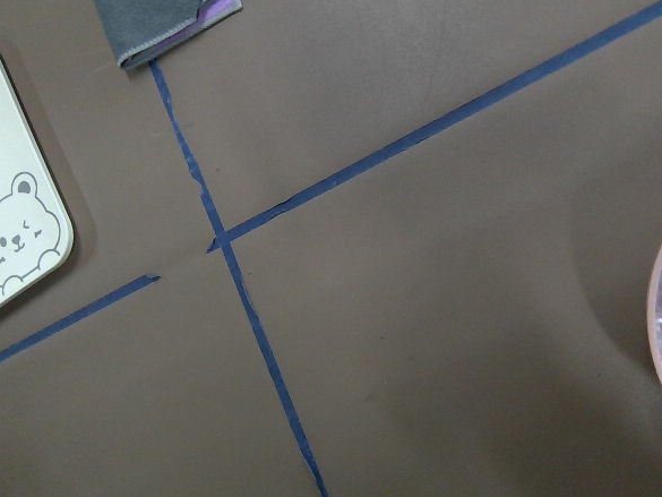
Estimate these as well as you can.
Between the spot at <50, 341> and the spot at <283, 374>, the more distant from the lens is the spot at <50, 341>.
The Euclidean distance from the spot at <411, 395> to the spot at <260, 396> measures 130 mm.
Of the spot at <2, 142> and the spot at <260, 396>, the more remote from the camera is the spot at <2, 142>.
Looking through the camera, the spot at <411, 395> is about 406 mm away.
Between the spot at <550, 45> and the spot at <302, 24>, the one more in the foreground is the spot at <550, 45>.
The spot at <50, 341> and the spot at <2, 142> are 211 mm apart.
